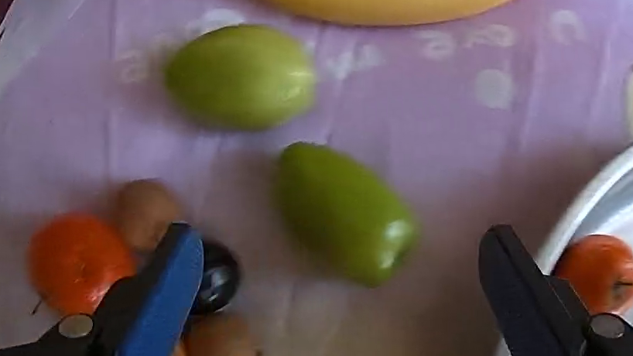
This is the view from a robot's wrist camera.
Vertical direction of the rounder green fruit @ (240, 77) from the green mango-shaped fruit @ (343, 224) in the frame: up
From the camera's view, relative to the rounder green fruit @ (240, 77), the green mango-shaped fruit @ (343, 224) is on the right.
